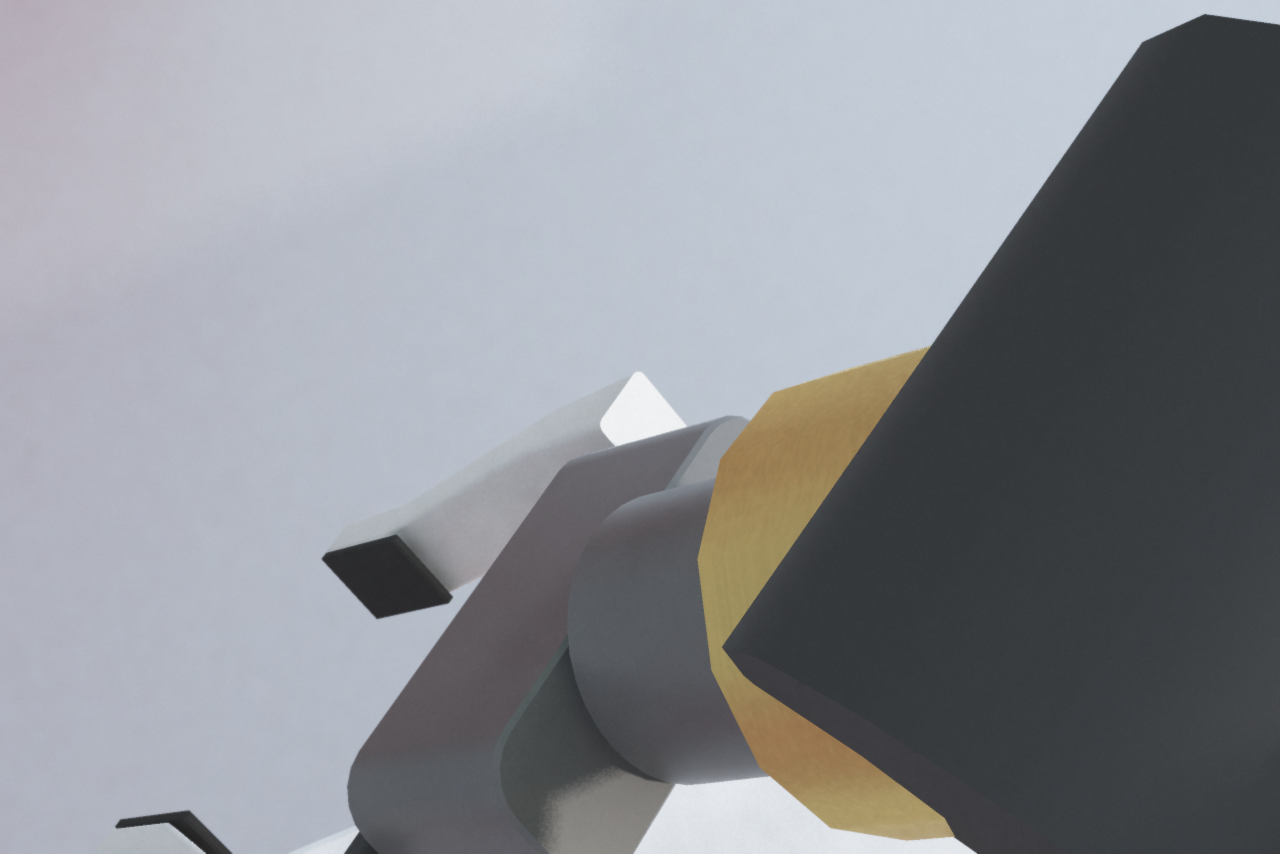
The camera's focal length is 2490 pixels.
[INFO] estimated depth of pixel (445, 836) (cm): 42.8
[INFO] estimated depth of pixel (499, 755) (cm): 41.3
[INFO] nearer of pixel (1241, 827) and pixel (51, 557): pixel (1241, 827)
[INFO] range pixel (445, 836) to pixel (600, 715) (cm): 3.5
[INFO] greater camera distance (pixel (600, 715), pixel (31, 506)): pixel (31, 506)
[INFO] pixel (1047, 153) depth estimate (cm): 158.8
